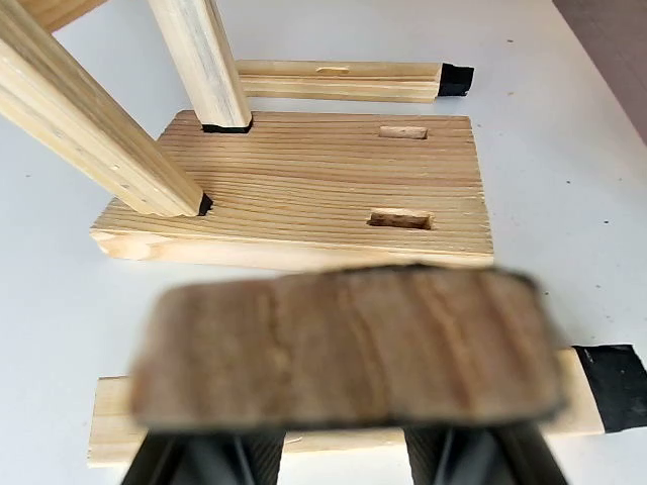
Input: Compare the point at x=615, y=123 with the point at x=226, y=118: which one is closer to the camera?
Output: point at x=226, y=118
Input: Compare the point at x=129, y=232 with the point at x=614, y=176: which one is closer to the camera?
Output: point at x=129, y=232
Input: Compare the point at x=366, y=44 with the point at x=460, y=360: which one is closer to the camera?
Output: point at x=460, y=360
Input: Give the depth of the point at x=100, y=225 relative to the camera. I need it in cm. Leave out the unit.
Output: 17.5
Input: need distance the point at x=366, y=44 to the point at x=226, y=118
I need it in cm. Leave out the unit.
Output: 22.9
Input: distance from the point at x=129, y=232 to the point at x=614, y=176? I need it in cm. Leave out the unit.
Output: 32.8
